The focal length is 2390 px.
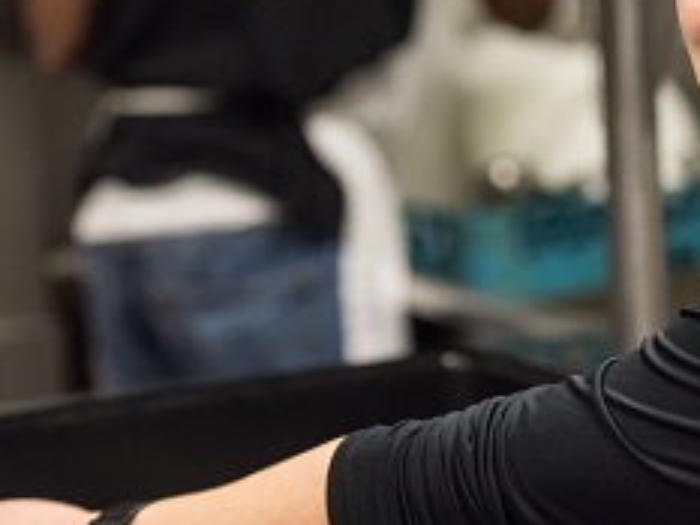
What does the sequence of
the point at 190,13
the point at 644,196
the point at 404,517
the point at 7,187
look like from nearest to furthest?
the point at 404,517 → the point at 644,196 → the point at 190,13 → the point at 7,187

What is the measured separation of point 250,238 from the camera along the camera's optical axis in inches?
128

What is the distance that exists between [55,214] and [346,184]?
0.78 metres

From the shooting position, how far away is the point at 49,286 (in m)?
4.01

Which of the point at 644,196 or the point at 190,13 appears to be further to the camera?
the point at 190,13

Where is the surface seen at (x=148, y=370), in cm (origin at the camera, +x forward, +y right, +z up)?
(328, -27, -15)

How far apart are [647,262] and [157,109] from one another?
1.43 m

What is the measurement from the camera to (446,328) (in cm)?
353

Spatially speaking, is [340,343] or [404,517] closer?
[404,517]

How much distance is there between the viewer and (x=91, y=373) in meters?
3.85

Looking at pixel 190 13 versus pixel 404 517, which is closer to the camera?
pixel 404 517

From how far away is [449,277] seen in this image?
11.6 feet

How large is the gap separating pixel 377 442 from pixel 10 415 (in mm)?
593

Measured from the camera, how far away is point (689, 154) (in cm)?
347

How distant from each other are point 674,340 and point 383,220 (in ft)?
7.06

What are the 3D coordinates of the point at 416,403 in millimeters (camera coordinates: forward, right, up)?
(1977, 55, -116)

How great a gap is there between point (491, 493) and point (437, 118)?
2628mm

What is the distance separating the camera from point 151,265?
323 cm

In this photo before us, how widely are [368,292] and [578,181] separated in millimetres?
372

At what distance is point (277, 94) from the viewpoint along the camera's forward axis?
3245 mm

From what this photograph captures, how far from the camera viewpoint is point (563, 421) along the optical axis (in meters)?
1.28

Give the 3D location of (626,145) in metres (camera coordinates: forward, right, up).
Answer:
(1.91, 0.22, 0.09)

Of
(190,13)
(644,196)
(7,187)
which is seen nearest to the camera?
(644,196)
